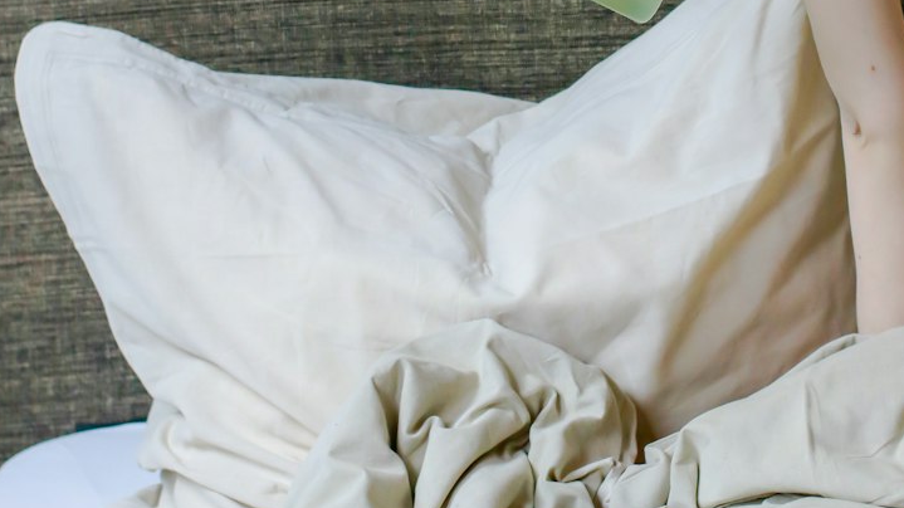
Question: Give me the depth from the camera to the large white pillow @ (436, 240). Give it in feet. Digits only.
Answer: 5.3

